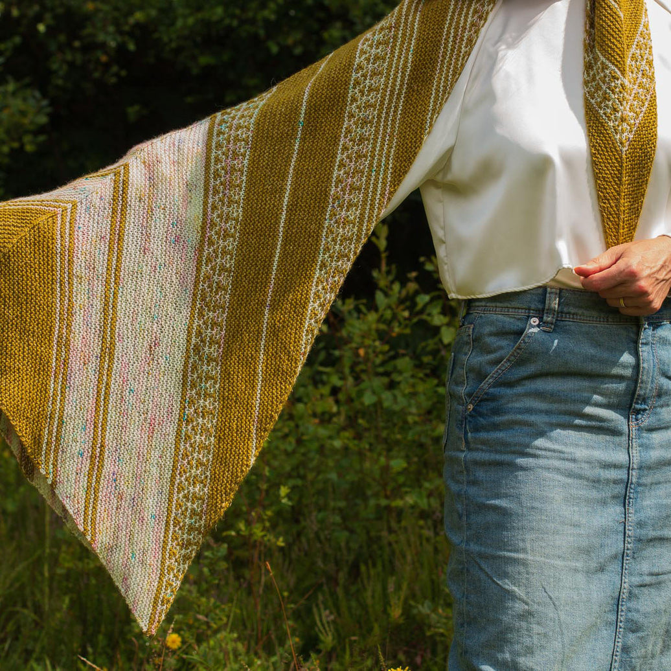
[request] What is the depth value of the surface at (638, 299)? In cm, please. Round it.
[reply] Approx. 147 centimeters.
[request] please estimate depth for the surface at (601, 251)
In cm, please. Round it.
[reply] Approx. 151 centimeters.
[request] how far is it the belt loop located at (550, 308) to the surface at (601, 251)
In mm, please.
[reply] Approx. 95 millimeters.
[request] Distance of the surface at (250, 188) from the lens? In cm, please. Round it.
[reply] Approx. 167 centimeters.
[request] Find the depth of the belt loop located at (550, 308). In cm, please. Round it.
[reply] Approx. 149 centimeters.
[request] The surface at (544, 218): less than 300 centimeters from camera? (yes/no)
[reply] Yes.
